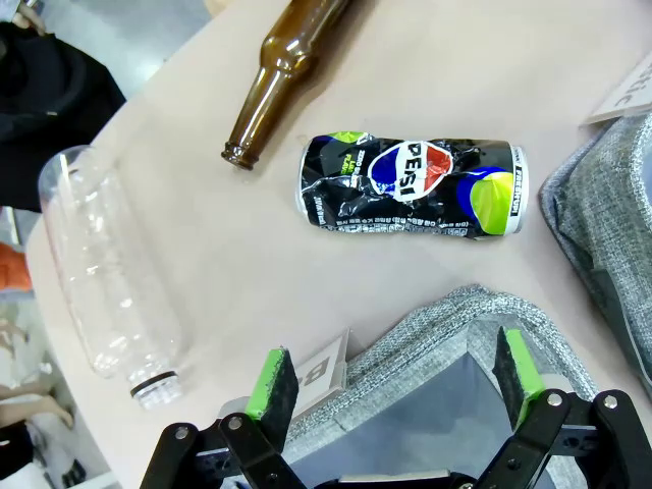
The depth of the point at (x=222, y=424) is 10.2 cm.
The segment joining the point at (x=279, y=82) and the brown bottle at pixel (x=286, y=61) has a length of 1.6 cm.
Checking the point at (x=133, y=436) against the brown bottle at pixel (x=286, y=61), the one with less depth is the brown bottle at pixel (x=286, y=61).
